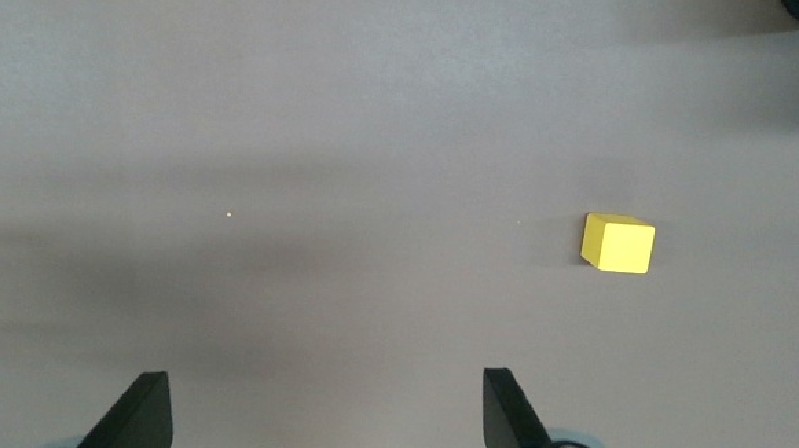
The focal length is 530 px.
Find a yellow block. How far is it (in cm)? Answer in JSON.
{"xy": [616, 242], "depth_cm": 52.4}
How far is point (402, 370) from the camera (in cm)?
60.7
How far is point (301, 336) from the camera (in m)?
0.602
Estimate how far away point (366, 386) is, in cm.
61.1
